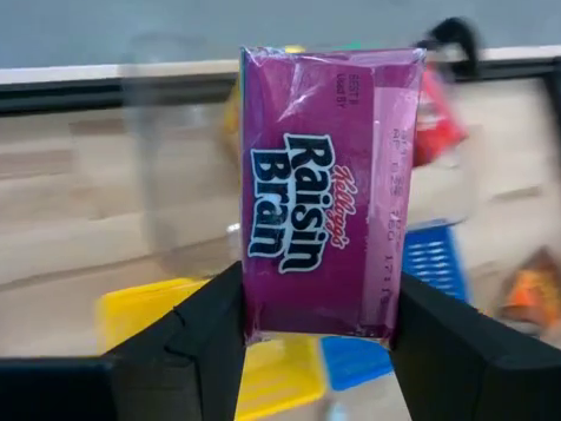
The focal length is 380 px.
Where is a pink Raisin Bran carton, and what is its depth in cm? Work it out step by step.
Pixel: (329, 103)
Edge pixels: (330, 332), (332, 52)
Span in pixels = sqrt((332 - 330)^2 + (332 - 52)^2) = 280 px
True span ≈ 6.2 cm
Depth = focal length * true span / span in pixels = 380 * 6.2 / 280 = 8.4 cm
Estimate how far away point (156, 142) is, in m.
0.34
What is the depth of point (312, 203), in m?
0.08
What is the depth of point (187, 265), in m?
0.34
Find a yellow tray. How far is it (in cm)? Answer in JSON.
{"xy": [282, 375], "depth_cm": 32.6}
